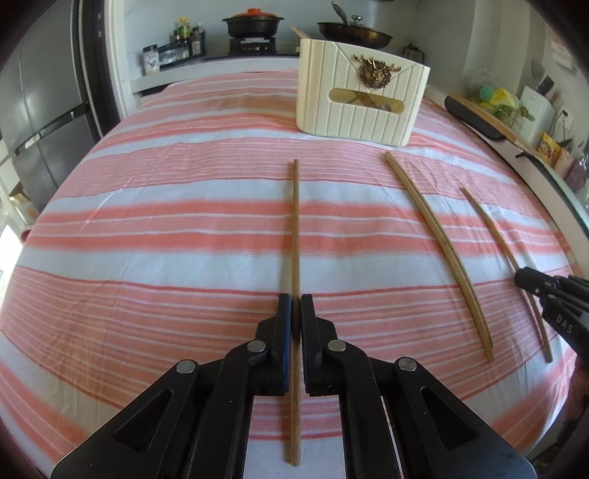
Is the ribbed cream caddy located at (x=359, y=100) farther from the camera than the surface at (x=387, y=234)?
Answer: Yes.
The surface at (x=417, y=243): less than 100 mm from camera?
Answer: No.
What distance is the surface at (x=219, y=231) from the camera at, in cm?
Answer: 15.6 cm.
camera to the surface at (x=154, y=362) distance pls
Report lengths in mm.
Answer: 95 mm.
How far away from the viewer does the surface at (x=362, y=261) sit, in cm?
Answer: 14.7 cm.
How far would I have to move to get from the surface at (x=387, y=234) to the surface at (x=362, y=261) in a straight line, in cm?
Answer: 3.6 cm.
